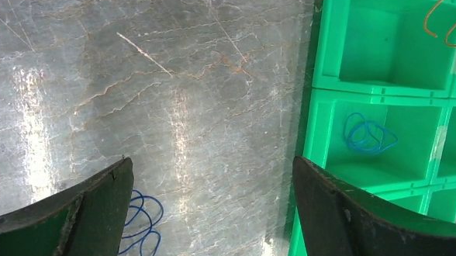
Estimate the distance from the camera to the green tray at (376, 47). 42.4 centimetres
Which way to the green tray at (376, 47) from the tool tip, left or right? right
